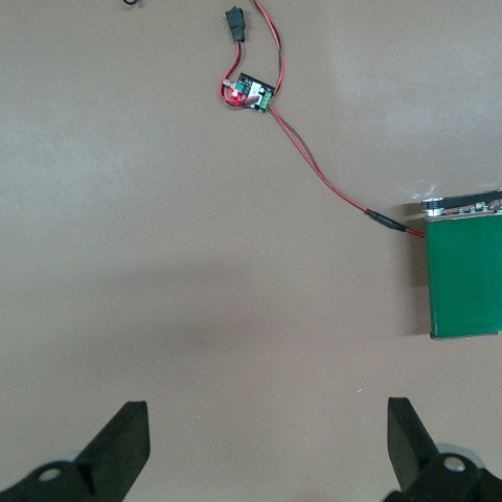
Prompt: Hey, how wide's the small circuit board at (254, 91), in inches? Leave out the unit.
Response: 1.3

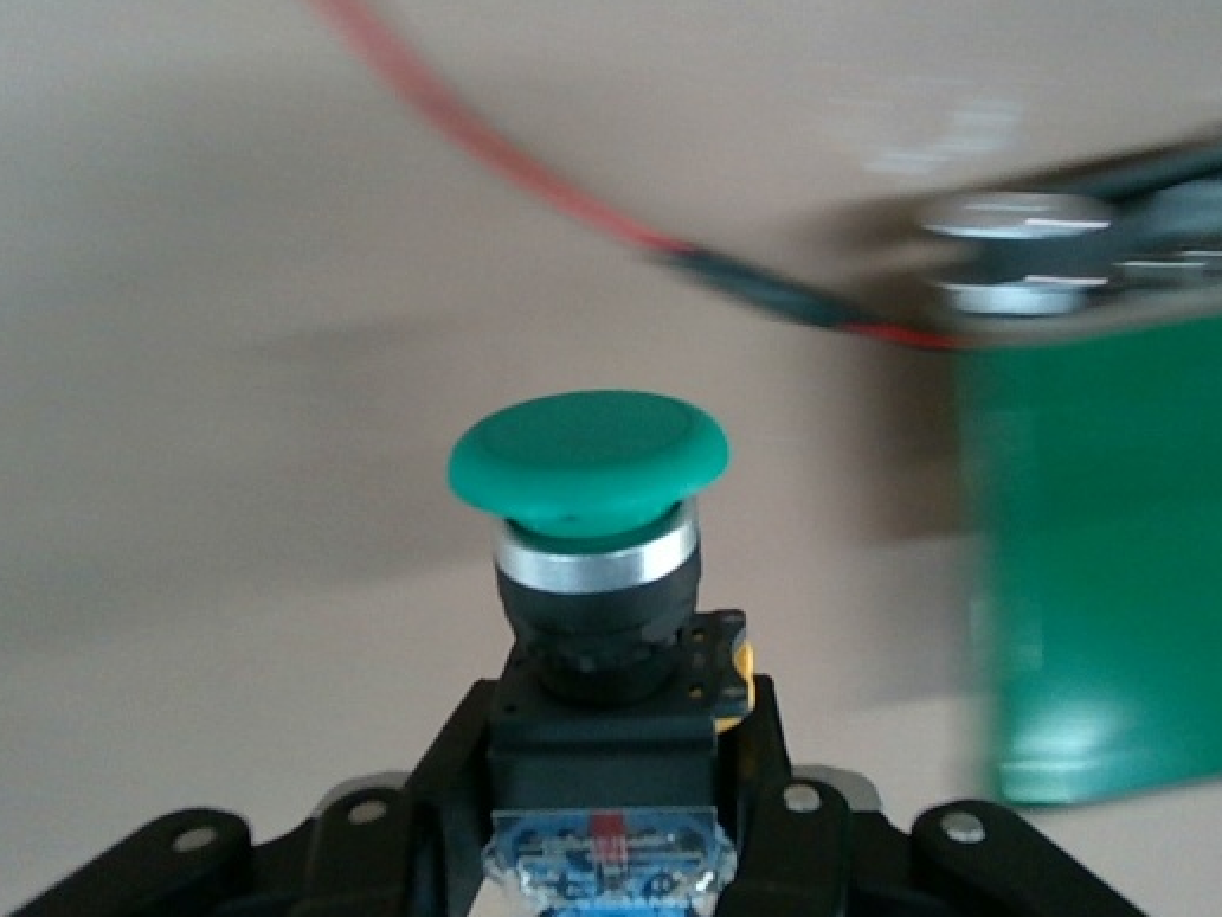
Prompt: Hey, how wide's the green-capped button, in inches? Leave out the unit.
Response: 1.5

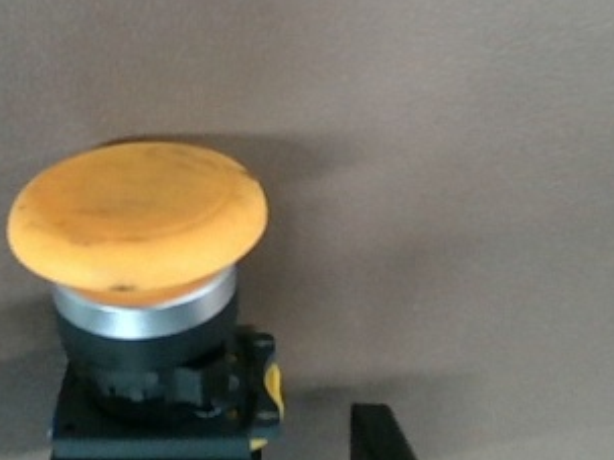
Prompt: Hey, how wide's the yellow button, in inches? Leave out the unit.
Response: 1.5

